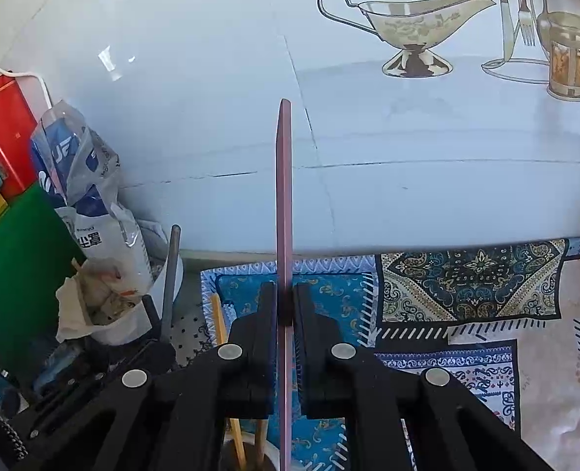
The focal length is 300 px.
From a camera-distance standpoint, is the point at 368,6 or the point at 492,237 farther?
the point at 492,237

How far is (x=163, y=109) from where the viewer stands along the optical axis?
0.28 m

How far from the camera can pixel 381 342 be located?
316 millimetres

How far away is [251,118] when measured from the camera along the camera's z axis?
10.38 inches

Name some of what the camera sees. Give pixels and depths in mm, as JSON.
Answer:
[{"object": "pink utensil", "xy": [284, 188], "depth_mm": 128}, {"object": "patterned cloth", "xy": [509, 311], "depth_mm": 282}]

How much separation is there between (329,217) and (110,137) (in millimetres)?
287

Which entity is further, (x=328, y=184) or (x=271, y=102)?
(x=328, y=184)

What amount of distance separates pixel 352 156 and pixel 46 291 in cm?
47.1

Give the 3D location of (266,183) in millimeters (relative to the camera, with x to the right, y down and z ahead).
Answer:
(-25, -55, 316)

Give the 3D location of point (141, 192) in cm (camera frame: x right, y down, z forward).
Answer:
(-20.5, -5.8, 38.1)

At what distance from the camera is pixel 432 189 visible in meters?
0.27

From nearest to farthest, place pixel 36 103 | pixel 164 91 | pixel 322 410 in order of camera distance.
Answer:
1. pixel 322 410
2. pixel 164 91
3. pixel 36 103

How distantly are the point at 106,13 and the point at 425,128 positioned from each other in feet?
1.06

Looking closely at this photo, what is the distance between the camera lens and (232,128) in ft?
0.91

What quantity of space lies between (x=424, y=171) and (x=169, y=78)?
0.845 feet

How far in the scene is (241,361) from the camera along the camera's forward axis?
0.248ft

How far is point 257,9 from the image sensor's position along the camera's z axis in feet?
0.61

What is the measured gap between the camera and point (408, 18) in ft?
0.54
